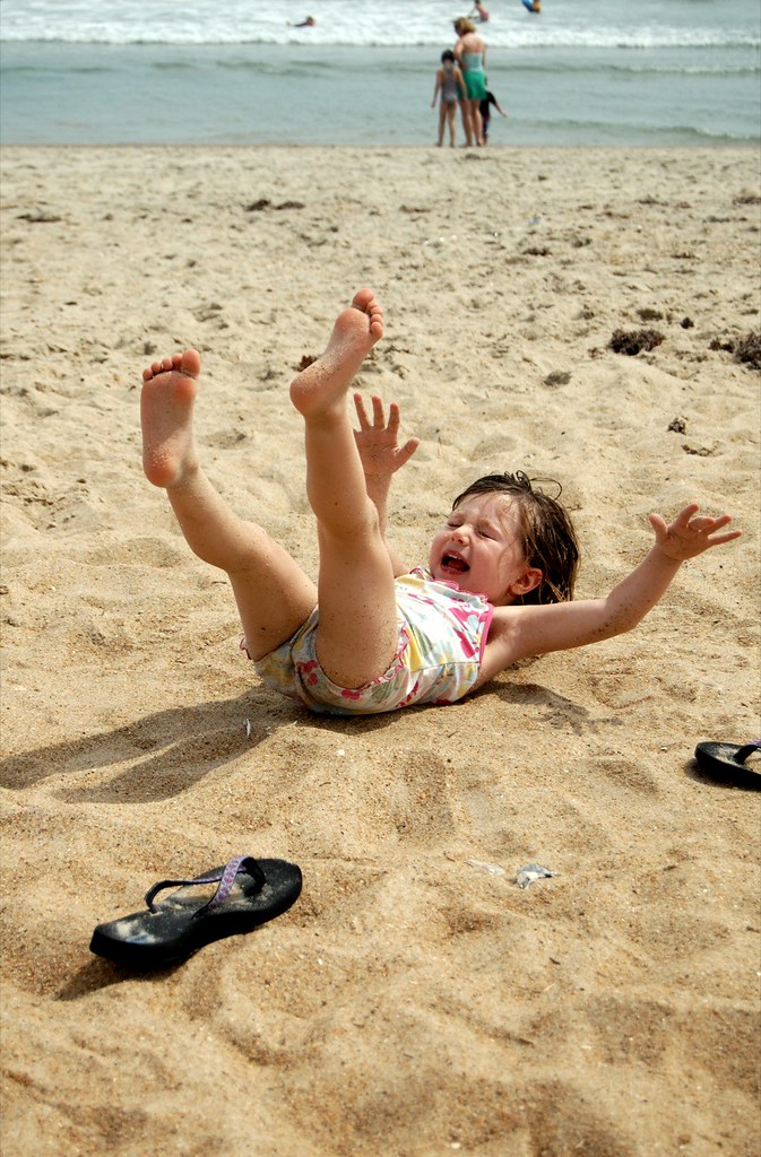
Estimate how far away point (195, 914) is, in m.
2.17
